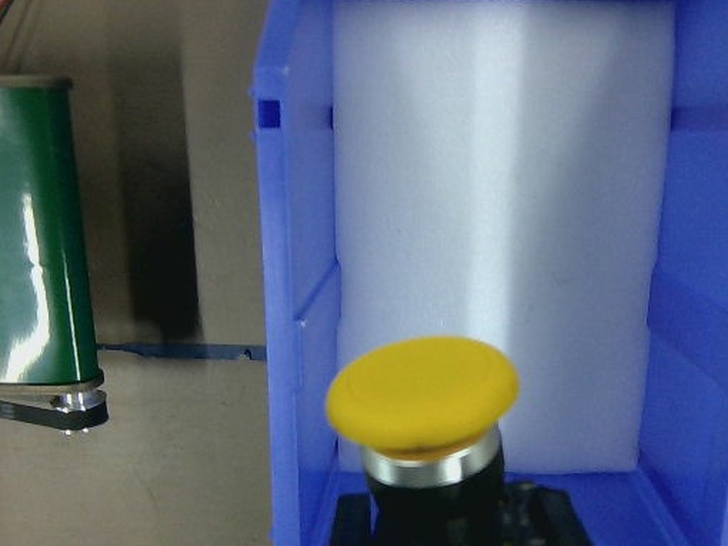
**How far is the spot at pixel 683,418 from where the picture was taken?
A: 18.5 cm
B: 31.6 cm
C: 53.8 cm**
B

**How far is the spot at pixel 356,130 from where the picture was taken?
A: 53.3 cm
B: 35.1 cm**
B

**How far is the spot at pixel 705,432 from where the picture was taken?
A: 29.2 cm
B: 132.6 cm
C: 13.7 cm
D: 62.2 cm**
A

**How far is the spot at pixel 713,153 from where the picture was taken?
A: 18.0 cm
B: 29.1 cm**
B

